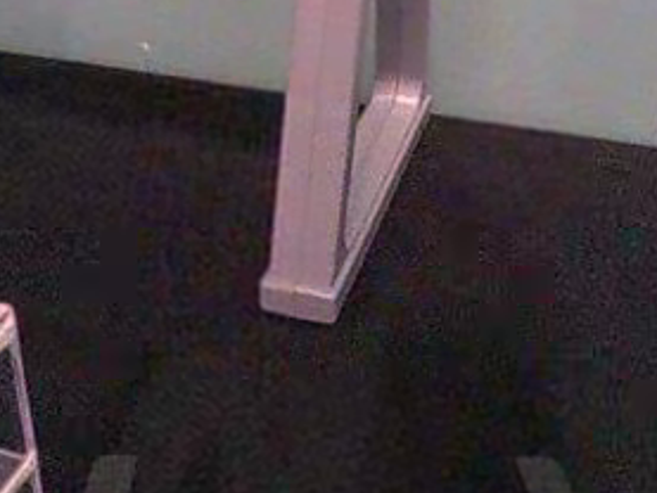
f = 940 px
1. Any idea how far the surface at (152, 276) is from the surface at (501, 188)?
14.8 centimetres
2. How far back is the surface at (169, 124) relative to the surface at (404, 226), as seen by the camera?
6.6 centimetres
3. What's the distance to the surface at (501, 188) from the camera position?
38.0 centimetres
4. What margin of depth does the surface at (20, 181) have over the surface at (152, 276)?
5.1 centimetres
